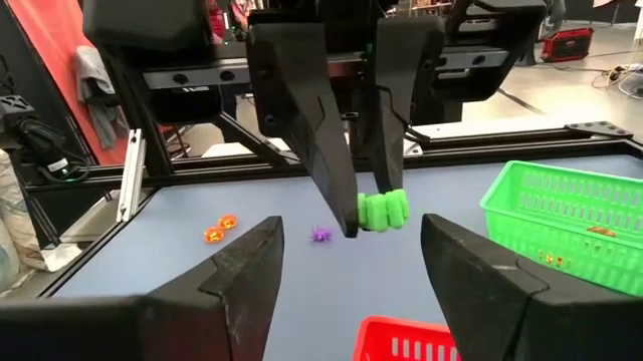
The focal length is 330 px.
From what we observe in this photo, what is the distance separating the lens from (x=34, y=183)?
0.598 metres

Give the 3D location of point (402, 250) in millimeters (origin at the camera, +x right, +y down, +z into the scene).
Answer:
(89, 76, 350)

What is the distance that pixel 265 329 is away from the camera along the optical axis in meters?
0.086

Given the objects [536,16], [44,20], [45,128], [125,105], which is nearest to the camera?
[536,16]

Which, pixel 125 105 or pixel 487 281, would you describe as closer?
pixel 487 281

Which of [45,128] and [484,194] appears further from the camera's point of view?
[45,128]

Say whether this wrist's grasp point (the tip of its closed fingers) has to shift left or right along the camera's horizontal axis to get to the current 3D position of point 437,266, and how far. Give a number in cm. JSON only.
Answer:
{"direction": "right", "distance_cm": 2.3}

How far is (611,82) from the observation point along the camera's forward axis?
10.386ft

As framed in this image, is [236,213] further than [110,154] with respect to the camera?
No

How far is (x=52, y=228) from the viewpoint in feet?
6.138

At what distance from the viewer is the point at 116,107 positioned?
248.7 cm

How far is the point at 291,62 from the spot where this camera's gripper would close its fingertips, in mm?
68

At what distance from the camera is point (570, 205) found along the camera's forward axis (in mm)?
343

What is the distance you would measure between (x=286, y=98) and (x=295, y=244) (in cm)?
27.5

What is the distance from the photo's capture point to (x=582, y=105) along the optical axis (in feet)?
9.035

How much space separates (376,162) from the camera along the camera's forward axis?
0.135 meters

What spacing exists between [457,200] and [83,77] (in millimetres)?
2517

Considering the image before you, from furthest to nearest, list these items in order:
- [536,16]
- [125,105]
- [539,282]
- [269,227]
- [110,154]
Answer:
1. [110,154]
2. [125,105]
3. [536,16]
4. [269,227]
5. [539,282]

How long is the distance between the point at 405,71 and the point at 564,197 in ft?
1.043

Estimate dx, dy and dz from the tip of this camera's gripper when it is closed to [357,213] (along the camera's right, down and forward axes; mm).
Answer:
(2, -7, 3)

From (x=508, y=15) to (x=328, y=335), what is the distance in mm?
251

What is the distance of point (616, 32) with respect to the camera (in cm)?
424.6

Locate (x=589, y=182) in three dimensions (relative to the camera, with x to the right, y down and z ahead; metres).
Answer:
(0.274, 0.003, 0.328)

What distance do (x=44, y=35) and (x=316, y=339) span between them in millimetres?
2539

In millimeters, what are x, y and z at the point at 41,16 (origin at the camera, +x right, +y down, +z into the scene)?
(-1640, -961, 1912)

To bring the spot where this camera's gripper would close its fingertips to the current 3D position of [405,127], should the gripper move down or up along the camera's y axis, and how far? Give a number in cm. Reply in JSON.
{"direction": "up", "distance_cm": 3.8}

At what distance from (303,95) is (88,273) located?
15.79 inches
